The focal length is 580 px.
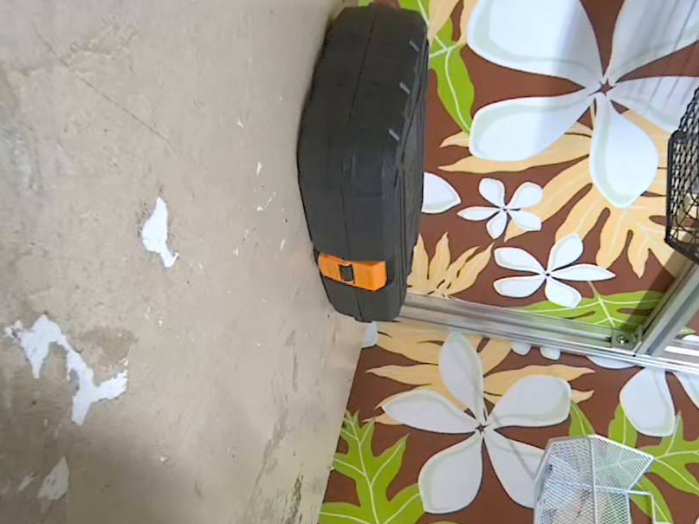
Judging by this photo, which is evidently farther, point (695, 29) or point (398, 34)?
point (695, 29)

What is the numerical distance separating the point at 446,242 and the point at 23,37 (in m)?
0.67

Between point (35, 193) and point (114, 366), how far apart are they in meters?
0.07

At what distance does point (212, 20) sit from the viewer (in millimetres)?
262

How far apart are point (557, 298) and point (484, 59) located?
1.203ft

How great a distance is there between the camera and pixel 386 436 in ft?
2.63

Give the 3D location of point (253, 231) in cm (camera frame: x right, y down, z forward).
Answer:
(-5.6, -1.4, 34.0)

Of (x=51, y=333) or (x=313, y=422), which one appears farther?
(x=313, y=422)

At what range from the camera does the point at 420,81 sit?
436 millimetres

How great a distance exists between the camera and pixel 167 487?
26.6cm

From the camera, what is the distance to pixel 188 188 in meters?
0.26

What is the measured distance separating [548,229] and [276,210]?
1.478ft

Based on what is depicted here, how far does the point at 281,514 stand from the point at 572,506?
0.41 m

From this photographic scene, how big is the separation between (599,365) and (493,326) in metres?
0.15

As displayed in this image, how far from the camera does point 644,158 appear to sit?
0.62 meters

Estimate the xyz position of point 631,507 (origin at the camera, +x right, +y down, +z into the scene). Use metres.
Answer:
(0.353, 0.292, 0.716)

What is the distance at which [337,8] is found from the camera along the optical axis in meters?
0.46

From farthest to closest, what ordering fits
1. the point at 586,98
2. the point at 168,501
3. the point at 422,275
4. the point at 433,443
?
the point at 422,275
the point at 433,443
the point at 586,98
the point at 168,501

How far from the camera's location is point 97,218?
196 millimetres

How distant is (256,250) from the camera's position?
1.142 ft

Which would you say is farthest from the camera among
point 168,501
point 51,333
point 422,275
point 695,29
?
point 422,275

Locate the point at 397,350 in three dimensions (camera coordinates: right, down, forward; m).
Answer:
(0.070, 0.129, 0.880)

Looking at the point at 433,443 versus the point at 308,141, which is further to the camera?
the point at 433,443
